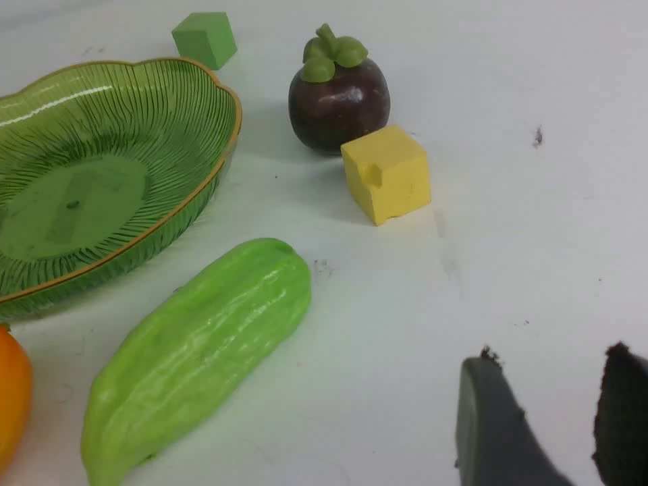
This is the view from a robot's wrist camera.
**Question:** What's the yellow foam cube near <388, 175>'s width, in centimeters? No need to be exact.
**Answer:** Best guess: 5 cm.

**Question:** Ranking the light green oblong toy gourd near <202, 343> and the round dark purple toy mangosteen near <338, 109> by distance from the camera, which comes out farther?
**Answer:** The round dark purple toy mangosteen is the more distant one.

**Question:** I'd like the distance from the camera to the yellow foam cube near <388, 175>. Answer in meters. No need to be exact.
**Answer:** The yellow foam cube near <388, 175> sits about 0.31 m away.

